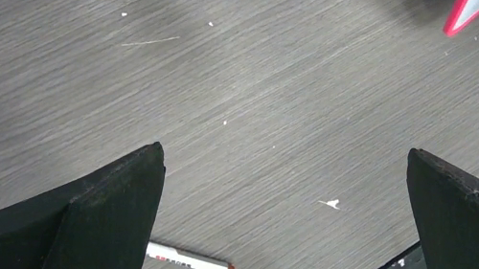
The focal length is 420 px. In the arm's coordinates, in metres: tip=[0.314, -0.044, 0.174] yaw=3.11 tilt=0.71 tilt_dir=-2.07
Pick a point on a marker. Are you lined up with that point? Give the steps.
Marker: pixel (163, 253)
Spot straight below the gripper: (205, 78)
Offset right in the image ≈ -0.039 m
Offset up in the image ≈ -0.130 m
Image right, in the arm's axes = (cos(yaw), sin(yaw)) = (cos(3.11), sin(3.11)) = (-1.000, 0.032)
Image up, in the arm's axes = (-sin(yaw), cos(yaw)) = (-0.032, -1.000)
Move = offset right × image right + offset up × image up = -0.039 × (-1.000, 0.032) + (-0.130) × (-0.032, -1.000) = (0.043, 0.129) m
Goal = tip + move = (0.314, -0.044) + (0.043, 0.129) = (0.357, 0.085) m
Distance to move = √(0.043² + 0.129²) = 0.136 m
Lined up (within 0.02 m)? 0.136 ≥ 0.02, so no
